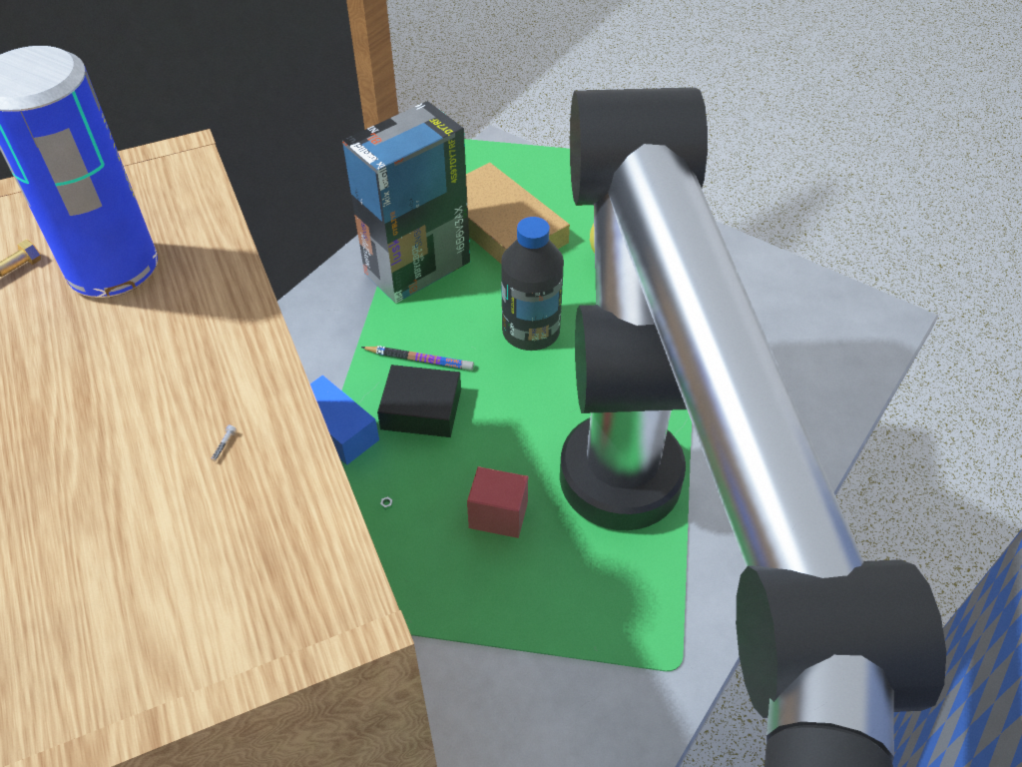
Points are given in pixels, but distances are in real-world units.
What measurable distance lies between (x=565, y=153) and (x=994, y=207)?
1.618 meters

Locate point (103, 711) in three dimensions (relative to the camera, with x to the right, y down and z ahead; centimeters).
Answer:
(-17.1, 13.7, 39.8)

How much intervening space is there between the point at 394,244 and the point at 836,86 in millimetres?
2119

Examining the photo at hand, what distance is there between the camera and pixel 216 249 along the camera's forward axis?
0.579 meters

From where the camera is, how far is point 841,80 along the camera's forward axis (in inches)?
105.87

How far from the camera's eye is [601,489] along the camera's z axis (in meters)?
0.823

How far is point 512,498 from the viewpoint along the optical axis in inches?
31.65

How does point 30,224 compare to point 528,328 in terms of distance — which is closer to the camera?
point 30,224

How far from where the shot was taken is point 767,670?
527mm

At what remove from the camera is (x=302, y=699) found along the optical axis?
41.1 cm

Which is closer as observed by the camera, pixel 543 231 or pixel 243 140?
pixel 543 231

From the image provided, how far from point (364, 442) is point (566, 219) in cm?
38.5

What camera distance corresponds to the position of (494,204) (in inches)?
42.30

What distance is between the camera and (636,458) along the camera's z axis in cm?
78.9

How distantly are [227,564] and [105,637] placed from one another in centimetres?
5.9

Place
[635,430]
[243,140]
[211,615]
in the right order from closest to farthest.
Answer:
[211,615], [635,430], [243,140]

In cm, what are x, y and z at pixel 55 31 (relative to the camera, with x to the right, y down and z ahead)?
(-44.7, -34.5, 93.1)

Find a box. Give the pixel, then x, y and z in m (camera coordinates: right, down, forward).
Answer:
(410, 199), at (-0.098, -0.181, 0.931)
